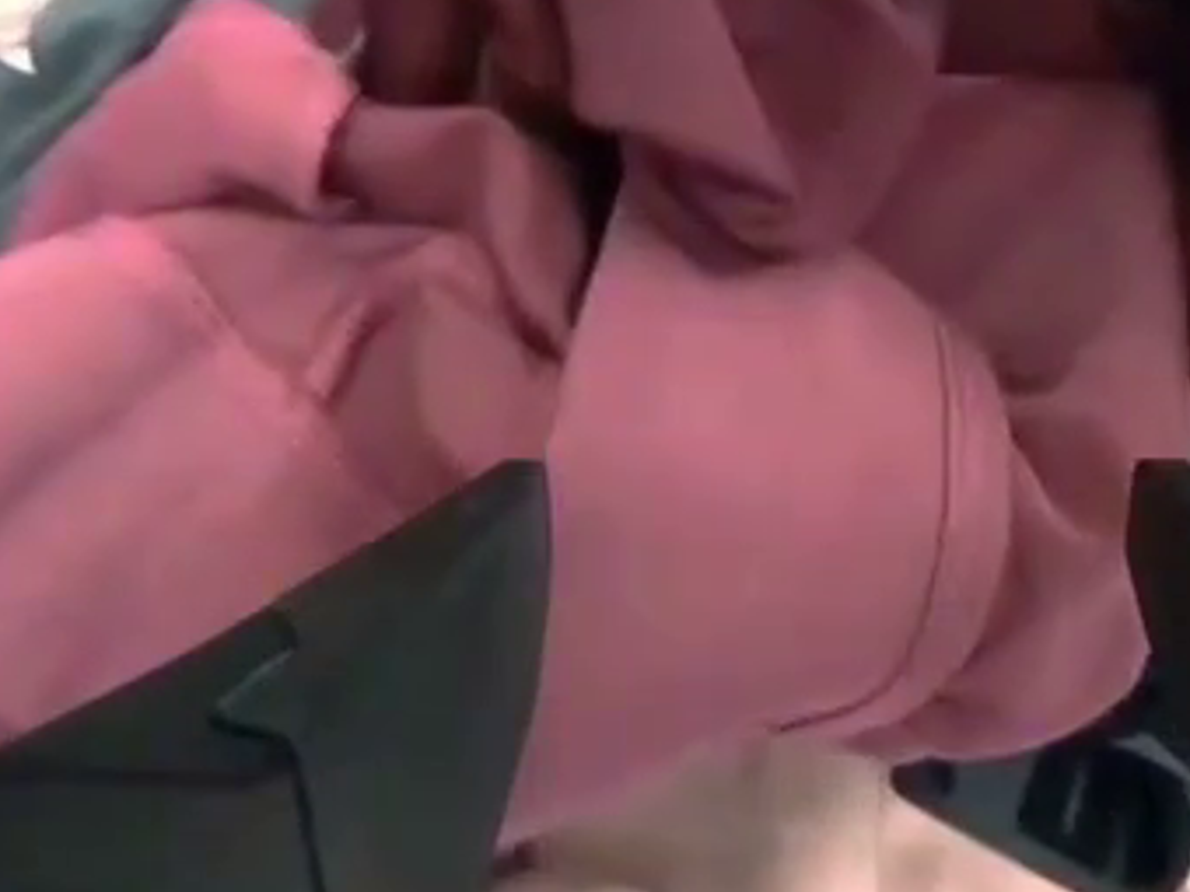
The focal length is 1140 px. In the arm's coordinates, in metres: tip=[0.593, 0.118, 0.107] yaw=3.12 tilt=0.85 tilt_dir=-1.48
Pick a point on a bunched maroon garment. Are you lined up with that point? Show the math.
Bunched maroon garment: at (775, 299)
Going straight down, the gripper lands at: (846, 529)
Gap right in the image: about -0.007 m
Gap up in the image: about 0.025 m
Image right, in the arm's axes = (cos(yaw), sin(yaw)) = (cos(3.12), sin(3.12)) = (-1.000, 0.022)
Image up, in the arm's axes = (-sin(yaw), cos(yaw)) = (-0.022, -1.000)
Move = gap right * image right + gap up * image up = -0.007 * (-1.000, 0.022) + 0.025 * (-0.022, -1.000) = (0.006, -0.025) m
Goal = tip + move = (0.593, 0.118) + (0.006, -0.025) = (0.599, 0.093) m
Distance to move = sqrt(0.006^2 + (-0.025)^2) = 0.026 m
Lined up (within 0.02 m)? 0.026 >= 0.02, so no
